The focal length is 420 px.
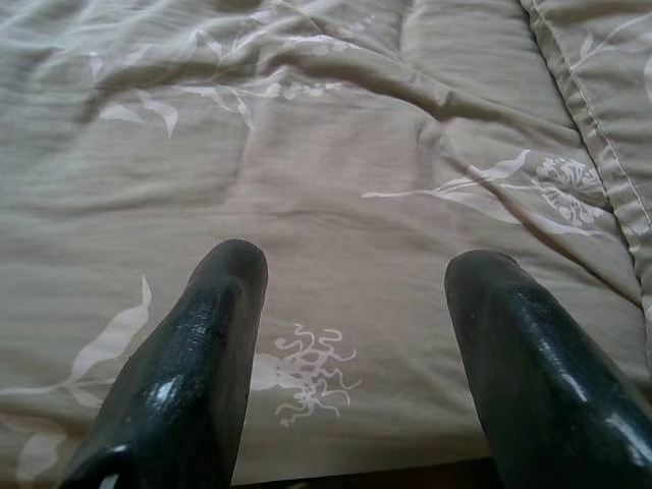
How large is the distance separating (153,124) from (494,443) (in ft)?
1.03

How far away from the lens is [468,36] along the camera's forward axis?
1.290 feet

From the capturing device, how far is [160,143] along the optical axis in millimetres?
310

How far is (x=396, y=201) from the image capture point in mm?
311

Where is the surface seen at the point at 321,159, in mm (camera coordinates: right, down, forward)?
(-8, -64, 319)

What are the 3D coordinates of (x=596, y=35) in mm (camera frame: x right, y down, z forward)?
(226, -177, 353)

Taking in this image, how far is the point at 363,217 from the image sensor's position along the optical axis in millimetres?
304

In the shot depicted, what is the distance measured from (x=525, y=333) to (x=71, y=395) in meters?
0.26

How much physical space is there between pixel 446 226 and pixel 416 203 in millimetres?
29

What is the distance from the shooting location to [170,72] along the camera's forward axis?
0.33 meters

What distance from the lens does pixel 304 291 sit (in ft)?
0.91

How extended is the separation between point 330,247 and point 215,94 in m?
0.16

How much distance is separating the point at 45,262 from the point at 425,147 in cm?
28.3

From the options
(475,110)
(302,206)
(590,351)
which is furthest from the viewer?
(475,110)

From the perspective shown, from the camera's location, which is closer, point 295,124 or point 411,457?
point 411,457

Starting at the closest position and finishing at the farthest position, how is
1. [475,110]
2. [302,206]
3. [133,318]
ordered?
[133,318]
[302,206]
[475,110]

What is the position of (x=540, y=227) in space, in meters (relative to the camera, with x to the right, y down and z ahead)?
(0.157, -0.011, 0.312)

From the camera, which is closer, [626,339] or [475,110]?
[626,339]

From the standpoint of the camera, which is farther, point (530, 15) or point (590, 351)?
point (530, 15)

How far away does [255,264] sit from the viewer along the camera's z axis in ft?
0.33

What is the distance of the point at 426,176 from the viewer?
322mm

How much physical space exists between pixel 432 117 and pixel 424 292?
152mm

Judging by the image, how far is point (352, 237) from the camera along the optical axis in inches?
11.69
